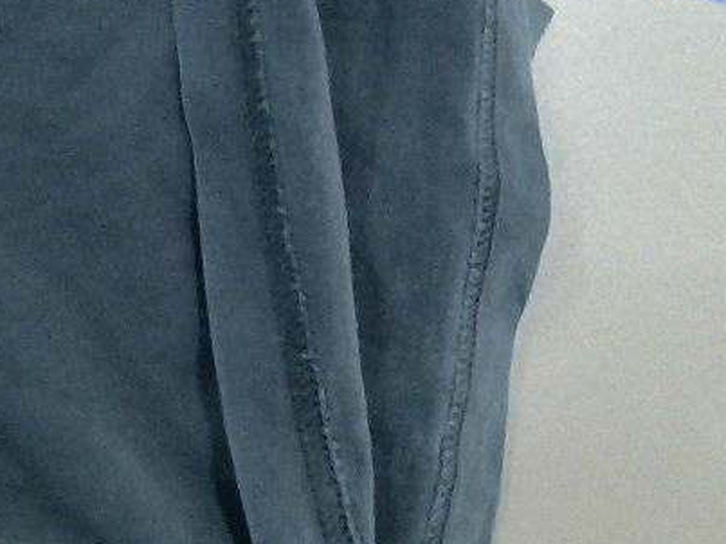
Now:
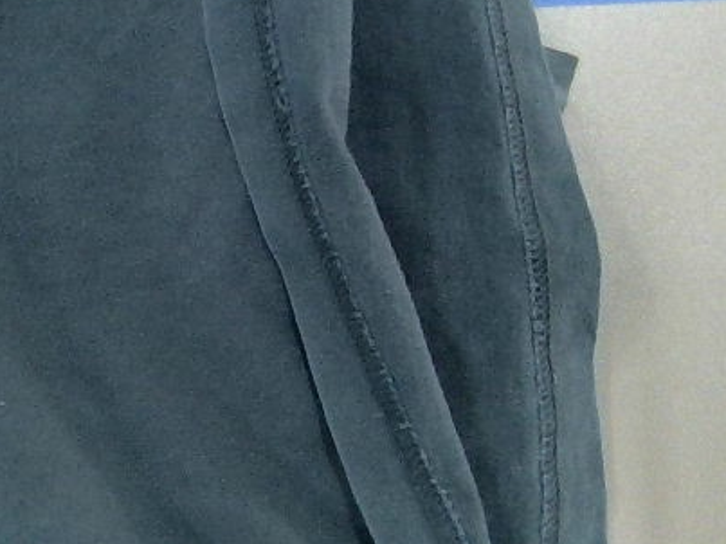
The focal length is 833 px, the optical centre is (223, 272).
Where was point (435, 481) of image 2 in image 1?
[327, 431]
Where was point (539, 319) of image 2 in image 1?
[476, 268]
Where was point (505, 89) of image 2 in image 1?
[485, 11]
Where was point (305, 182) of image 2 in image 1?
[255, 35]
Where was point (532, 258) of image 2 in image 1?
[484, 196]
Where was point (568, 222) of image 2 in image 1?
[525, 169]
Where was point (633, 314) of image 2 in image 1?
[563, 292]
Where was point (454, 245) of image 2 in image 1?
[400, 165]
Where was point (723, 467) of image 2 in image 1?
[626, 477]
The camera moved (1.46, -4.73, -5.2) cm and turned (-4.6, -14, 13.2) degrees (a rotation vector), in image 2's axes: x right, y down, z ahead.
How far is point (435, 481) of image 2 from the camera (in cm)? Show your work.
Match in image 1: (327, 431)
Lens distortion: small
With the camera's turn undone = (327, 431) rotated by (4.6, 14, -13.2) degrees = (569, 318)
Parallax in y = 318 - 481 = -163 px
Pixels from centre = 318 - 272 = 46 px
Depth = (focal length * move down - pixels from centre * move ahead) / parallax = (833 * (-4.73) - 46 * (-5.2)) / (-163) = (-3940.09 - (-239.2)) / (-163) = -3700.89 / (-163) = 22.7 cm
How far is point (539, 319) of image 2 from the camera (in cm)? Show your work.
Match in image 1: (476, 268)
Lens distortion: small
With the camera's turn undone = (476, 268) rotated by (4.6, 14, -13.2) degrees = (705, 107)
Parallax in y = 107 - 319 = -212 px
Pixels from centre = 107 - 272 = -165 px
Depth = (focal length * move down - pixels from centre * move ahead) / parallax = (833 * (-4.73) - (-165) * (-5.2)) / (-212) = (-3940.09 - 858) / (-212) = -4798.09 / (-212) = 22.6 cm
